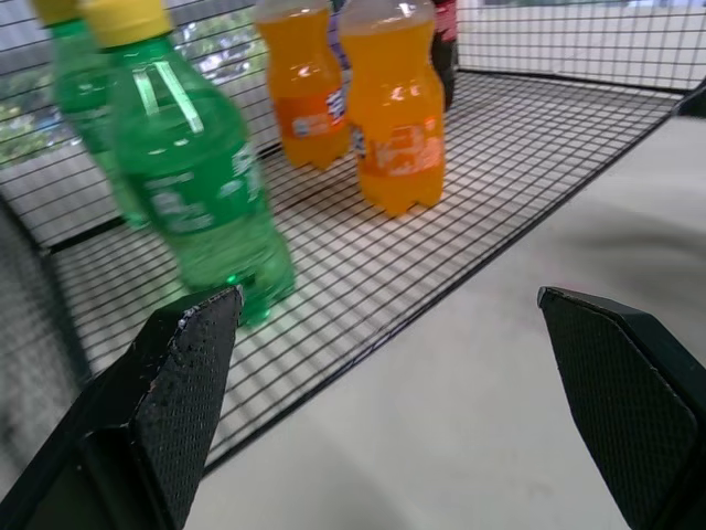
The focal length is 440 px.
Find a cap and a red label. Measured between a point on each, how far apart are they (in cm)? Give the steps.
Cap: at (121, 22), depth ≈ 15.4 cm
Red label: at (310, 116), depth ≈ 33.9 cm
Offset across the image ≈ 5.8 cm
Depth offset = 33.9 - 15.4 = 18.5 cm
Distance = √(offset across the image² + depth offset²) = √(5.8² + 18.5²) = 19.4 cm
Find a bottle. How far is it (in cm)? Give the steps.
Location: (184, 151)
Edge pixels: (129, 185), (244, 121)
Apparent size = √((244 - 129)² + (185 - 121)²) = 132 px
True size ≈ 5.6 cm
Distance from the camera = focal length × true size / apparent size = 440 × 5.6 / 132 = 18.7 cm
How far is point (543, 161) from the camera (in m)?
0.328
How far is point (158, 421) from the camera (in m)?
0.062
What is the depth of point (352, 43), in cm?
24.3
